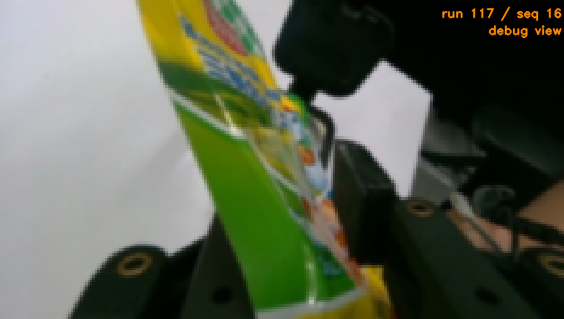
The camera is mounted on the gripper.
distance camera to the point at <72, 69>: 270 mm
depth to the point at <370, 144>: 361 mm
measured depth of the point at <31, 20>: 281 mm
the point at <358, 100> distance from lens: 392 mm
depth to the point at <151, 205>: 238 mm
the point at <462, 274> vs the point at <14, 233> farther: The point at <14, 233>
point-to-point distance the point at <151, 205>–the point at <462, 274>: 234 mm
